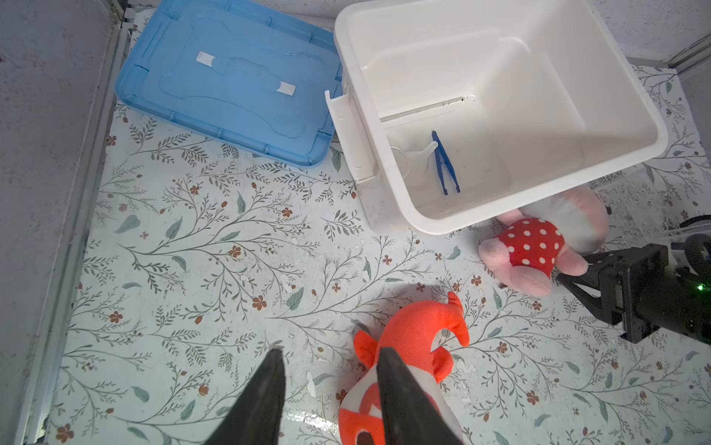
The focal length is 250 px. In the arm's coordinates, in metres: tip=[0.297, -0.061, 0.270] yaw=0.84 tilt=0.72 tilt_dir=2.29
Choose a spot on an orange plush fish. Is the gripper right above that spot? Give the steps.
Orange plush fish: pixel (416, 347)
Where the gripper would land: (312, 307)
Error right in the image: about 0.120 m
Error up in the image: about -0.039 m
Image right, in the arm's axes = (cos(yaw), sin(yaw)) = (cos(0.84), sin(0.84)) = (0.667, 0.745)
Image up, in the arm's axes = (-sin(yaw), cos(yaw)) = (-0.745, 0.667)
Move = error right * image right + error up * image up = 0.120 * (0.667, 0.745) + (-0.039) * (-0.745, 0.667) = (0.109, 0.063) m
New position = tip + move = (0.297, -0.061) + (0.109, 0.063) = (0.406, 0.002) m
Distance to move = sqrt(0.109^2 + 0.063^2) = 0.126 m
Lined up (within 0.02 m)? 0.126 >= 0.02, so no
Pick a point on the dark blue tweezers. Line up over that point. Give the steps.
Dark blue tweezers: pixel (444, 158)
Where the gripper would land: (312, 307)
Error right in the image: about 0.220 m
Error up in the image: about 0.223 m
Image right, in the arm's axes = (cos(yaw), sin(yaw)) = (cos(0.84), sin(0.84)) = (0.667, 0.745)
Image up, in the arm's axes = (-sin(yaw), cos(yaw)) = (-0.745, 0.667)
Move = error right * image right + error up * image up = 0.220 * (0.667, 0.745) + 0.223 * (-0.745, 0.667) = (-0.019, 0.313) m
New position = tip + move = (0.297, -0.061) + (-0.019, 0.313) = (0.278, 0.252) m
Distance to move = sqrt((-0.019)^2 + 0.313^2) = 0.314 m
Lined up before the move (within 0.02 m)? 0.314 >= 0.02, so no
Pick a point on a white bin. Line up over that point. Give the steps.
White bin: pixel (577, 96)
Where the gripper would land: (312, 307)
Error right in the image: about 0.342 m
Error up in the image: about 0.250 m
Image right, in the arm's axes = (cos(yaw), sin(yaw)) = (cos(0.84), sin(0.84)) = (0.667, 0.745)
Image up, in the arm's axes = (-sin(yaw), cos(yaw)) = (-0.745, 0.667)
Move = error right * image right + error up * image up = 0.342 * (0.667, 0.745) + 0.250 * (-0.745, 0.667) = (0.042, 0.422) m
New position = tip + move = (0.297, -0.061) + (0.042, 0.422) = (0.339, 0.361) m
Distance to move = sqrt(0.042^2 + 0.422^2) = 0.424 m
Lined up before the move (within 0.02 m)? 0.424 >= 0.02, so no
